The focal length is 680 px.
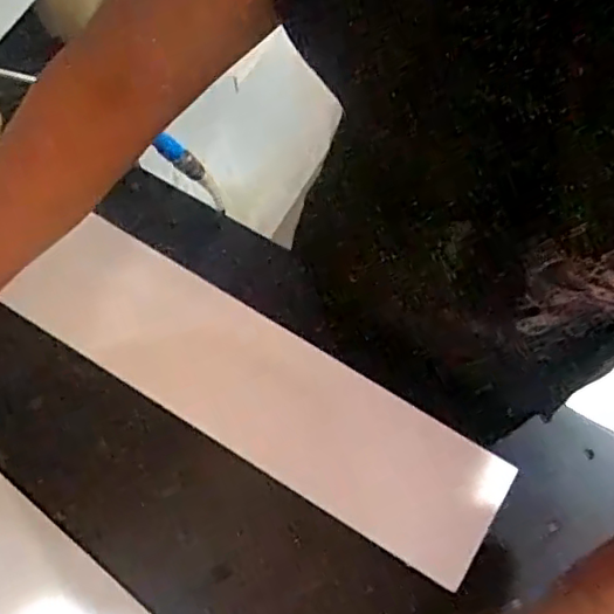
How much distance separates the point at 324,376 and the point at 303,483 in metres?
0.097

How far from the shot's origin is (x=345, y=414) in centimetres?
61.6

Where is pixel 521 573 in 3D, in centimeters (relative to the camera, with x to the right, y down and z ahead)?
(19.3, 24.0, 61.9)

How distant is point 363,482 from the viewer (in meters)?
0.602

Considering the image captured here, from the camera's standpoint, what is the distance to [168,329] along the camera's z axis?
62.7 cm

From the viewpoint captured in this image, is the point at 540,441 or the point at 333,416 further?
the point at 540,441

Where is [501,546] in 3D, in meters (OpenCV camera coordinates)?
(0.180, 0.222, 0.636)

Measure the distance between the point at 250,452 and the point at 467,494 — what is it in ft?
0.628

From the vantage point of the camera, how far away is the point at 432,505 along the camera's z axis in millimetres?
589

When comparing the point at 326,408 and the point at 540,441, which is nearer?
the point at 326,408

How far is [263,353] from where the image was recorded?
62.1 cm

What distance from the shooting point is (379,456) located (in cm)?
60.7

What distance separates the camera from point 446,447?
23.64 inches

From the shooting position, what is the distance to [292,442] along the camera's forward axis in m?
0.612

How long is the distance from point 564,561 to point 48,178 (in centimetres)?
54.2

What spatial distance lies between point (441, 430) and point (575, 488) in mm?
158

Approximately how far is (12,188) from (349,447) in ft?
1.139

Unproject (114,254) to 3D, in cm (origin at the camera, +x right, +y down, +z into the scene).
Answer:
(-17.9, -4.9, 63.4)

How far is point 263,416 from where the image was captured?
2.015 feet

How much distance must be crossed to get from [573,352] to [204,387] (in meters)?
0.312
